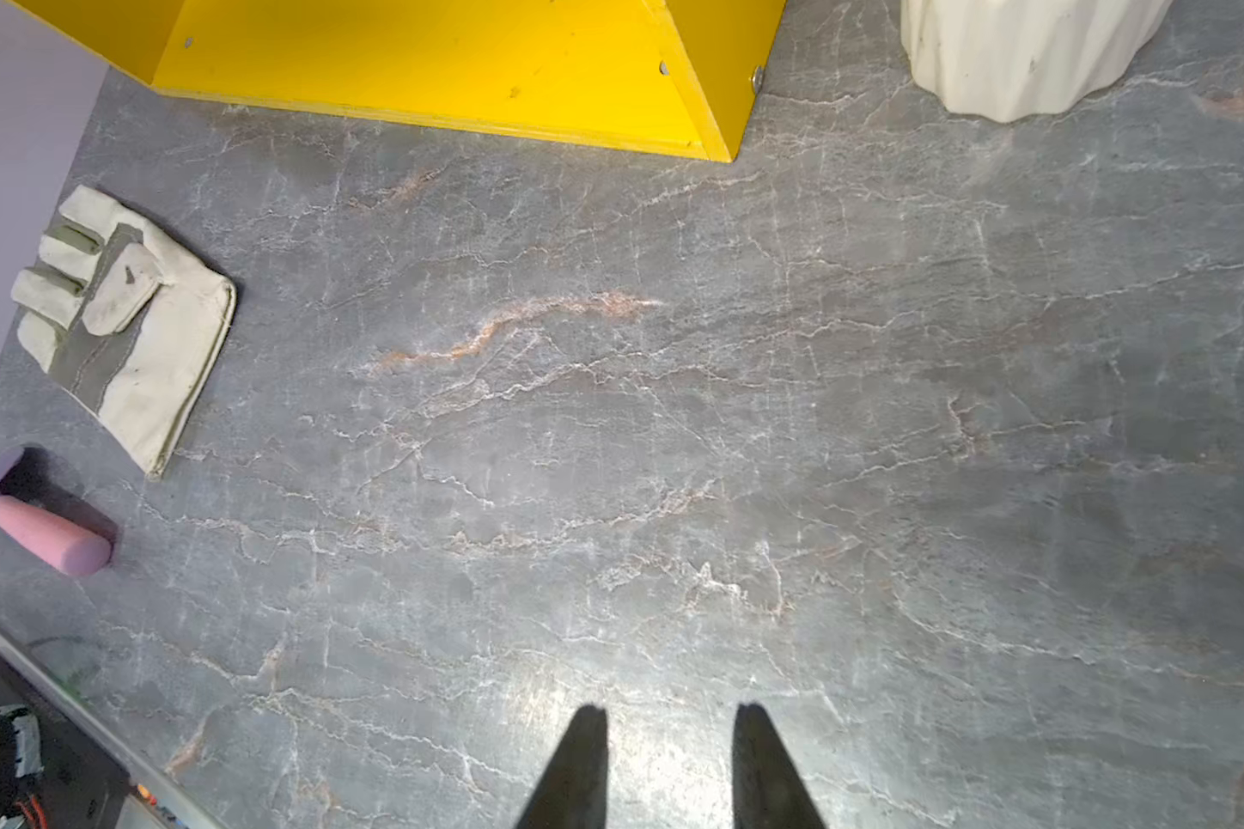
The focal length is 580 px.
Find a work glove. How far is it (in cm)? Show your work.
Position in the image: (129, 311)
Opposite edges: (75, 397), (171, 239)
Size in the image = sqrt((171 - 75)^2 + (397 - 239)^2) = 185 px
Real size ≈ 13.0 cm
Distance from the camera = focal length * real size / size in the image = 580 * 13.0 / 185 = 40.8 cm
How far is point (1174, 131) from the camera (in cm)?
20.5
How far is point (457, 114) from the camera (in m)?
0.323
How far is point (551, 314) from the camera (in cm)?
28.6
